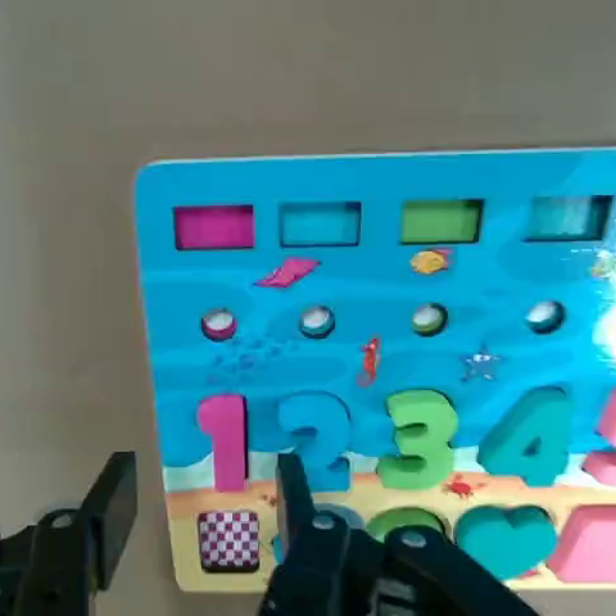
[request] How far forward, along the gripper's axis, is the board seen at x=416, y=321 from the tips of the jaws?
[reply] Roughly 1.5cm.
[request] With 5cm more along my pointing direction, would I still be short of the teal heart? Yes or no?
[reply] No.
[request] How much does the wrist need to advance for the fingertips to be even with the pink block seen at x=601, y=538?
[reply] Roughly 2.9cm.
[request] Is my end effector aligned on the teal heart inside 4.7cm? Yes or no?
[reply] No.
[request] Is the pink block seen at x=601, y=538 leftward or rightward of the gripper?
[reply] Right.
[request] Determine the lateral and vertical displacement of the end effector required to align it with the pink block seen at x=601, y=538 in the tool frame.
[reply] Right by 14.7cm, down by 3.8cm.
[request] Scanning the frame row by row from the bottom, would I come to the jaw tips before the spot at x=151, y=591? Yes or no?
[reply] No.
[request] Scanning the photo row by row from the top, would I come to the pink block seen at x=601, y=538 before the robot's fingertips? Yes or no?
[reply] No.
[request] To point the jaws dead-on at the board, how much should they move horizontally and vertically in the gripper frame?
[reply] Right by 6.8cm, up by 4.7cm.
